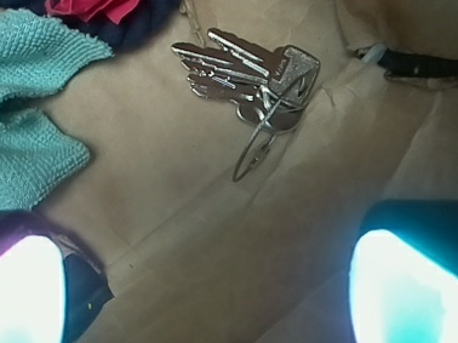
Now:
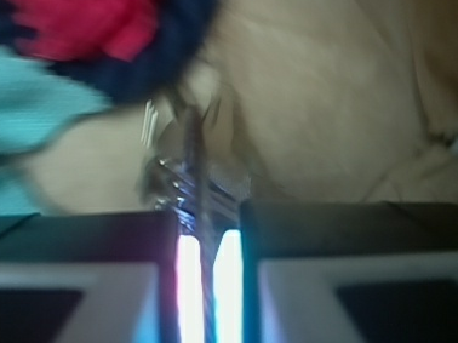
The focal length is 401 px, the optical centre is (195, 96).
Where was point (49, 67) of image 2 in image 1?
[71, 24]
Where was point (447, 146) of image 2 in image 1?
[360, 58]
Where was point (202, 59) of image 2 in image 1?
[182, 13]
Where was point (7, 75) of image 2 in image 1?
[39, 33]
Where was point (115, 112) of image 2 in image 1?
[115, 59]
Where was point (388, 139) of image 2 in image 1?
[320, 61]
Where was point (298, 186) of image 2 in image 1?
[259, 100]
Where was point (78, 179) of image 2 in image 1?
[93, 113]
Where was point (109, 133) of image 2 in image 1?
[114, 75]
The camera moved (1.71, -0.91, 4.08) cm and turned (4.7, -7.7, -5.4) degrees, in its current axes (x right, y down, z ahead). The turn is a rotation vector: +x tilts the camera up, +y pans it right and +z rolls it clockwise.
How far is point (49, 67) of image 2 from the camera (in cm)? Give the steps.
Same point in image 1: (71, 24)
Lens distortion: small
Corrected for the turn = (71, 24) rotated by (-4.7, 7.7, 5.4) degrees = (134, 51)
Disparity in x = 134 - 49 = 85 px
Pixels from centre = 134 - 195 = -61 px
Depth = (focal length * move right - pixels from centre * move ahead) / disparity = (401 * 1.71 - (-61) * 4.08) / 85 = (685.71 - (-248.88)) / 85 = 934.59 / 85 = 11.0 cm
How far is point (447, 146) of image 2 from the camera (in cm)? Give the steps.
Same point in image 1: (360, 58)
Lens distortion: too large to triangulate
Depth by eye ~ 11.2 cm
